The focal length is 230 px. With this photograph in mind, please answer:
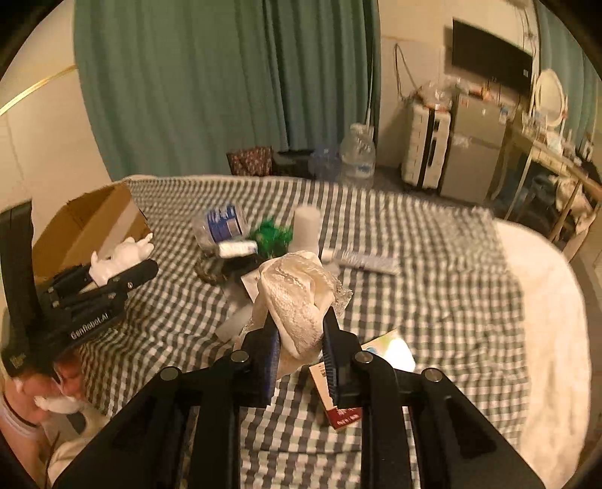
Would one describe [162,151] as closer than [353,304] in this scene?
No

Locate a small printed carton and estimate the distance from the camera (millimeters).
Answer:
(396,352), 207 millimeters

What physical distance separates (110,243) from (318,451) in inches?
16.21

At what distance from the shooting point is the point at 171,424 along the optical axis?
0.045m

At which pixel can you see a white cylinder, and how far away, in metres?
[307, 228], 0.281 metres

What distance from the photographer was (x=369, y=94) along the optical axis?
1496 millimetres

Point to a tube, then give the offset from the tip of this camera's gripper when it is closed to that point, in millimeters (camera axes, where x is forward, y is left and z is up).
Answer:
(367,261), offset (190, -93, 23)

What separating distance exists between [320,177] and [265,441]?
158.7 cm

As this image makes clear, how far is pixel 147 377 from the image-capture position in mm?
227

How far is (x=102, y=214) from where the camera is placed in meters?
0.268

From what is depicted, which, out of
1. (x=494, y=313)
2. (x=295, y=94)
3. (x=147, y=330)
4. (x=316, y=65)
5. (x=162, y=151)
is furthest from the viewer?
(x=295, y=94)

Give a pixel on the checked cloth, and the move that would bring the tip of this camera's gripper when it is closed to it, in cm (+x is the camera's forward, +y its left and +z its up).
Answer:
(433, 293), offset (15.6, -18.6, -2.2)

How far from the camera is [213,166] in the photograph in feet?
4.402

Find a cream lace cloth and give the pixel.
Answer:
(297, 297)

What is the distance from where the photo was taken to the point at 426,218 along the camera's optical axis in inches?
15.00

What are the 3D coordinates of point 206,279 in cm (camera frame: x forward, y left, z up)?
(33.8, 14.7, -4.2)

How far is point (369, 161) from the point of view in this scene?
1.396 meters

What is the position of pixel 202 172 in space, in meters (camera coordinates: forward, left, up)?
(1.247, 0.586, 0.479)

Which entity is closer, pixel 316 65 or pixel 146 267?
pixel 146 267

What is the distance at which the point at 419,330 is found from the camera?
0.252m

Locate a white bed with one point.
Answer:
(546, 301)

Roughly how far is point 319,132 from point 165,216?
1.800 meters

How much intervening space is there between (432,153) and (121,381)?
1745 mm
